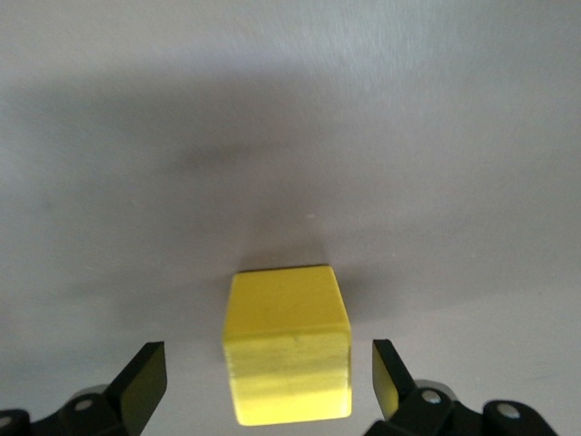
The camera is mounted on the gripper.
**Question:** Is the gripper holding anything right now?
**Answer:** No, nothing

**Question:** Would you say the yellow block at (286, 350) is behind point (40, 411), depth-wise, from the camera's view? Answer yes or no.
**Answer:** no

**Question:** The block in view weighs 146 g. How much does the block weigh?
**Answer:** 146 g

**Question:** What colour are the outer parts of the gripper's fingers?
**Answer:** Black

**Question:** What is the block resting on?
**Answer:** The block is resting on a plain grey surface.

